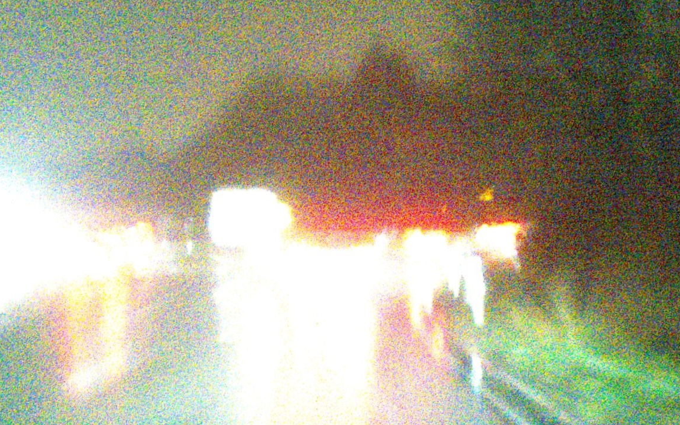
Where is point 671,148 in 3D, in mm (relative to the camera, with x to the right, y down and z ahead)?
(6369, -1162, 18654)

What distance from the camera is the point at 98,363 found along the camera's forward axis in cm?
1126

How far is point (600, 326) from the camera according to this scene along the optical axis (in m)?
15.9

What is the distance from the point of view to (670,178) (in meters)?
19.1

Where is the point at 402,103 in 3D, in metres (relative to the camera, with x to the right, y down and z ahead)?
(4.79, -7.96, 73.47)

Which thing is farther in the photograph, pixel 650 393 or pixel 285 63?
pixel 285 63

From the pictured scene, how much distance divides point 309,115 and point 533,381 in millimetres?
32335

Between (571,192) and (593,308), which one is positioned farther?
(571,192)

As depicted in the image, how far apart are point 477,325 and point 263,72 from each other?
2720cm

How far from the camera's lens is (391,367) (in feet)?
37.3

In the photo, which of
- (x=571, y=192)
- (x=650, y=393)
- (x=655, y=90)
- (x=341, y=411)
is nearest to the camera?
(x=341, y=411)

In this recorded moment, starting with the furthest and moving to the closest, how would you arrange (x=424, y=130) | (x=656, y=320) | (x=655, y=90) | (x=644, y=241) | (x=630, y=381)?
(x=424, y=130)
(x=655, y=90)
(x=644, y=241)
(x=656, y=320)
(x=630, y=381)

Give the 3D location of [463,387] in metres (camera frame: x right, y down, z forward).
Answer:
(1.33, 1.79, 10.21)

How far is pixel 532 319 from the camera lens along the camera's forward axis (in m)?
16.5

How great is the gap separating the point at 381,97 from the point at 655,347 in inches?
2425

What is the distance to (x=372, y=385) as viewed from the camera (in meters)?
9.97

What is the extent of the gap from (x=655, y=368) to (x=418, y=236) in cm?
3750

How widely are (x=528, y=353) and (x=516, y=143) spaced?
25411 millimetres

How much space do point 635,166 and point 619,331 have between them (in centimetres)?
667

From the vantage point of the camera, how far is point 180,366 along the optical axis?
11017 millimetres

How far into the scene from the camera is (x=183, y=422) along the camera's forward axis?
7.78m

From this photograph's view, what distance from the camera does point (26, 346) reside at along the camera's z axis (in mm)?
13038
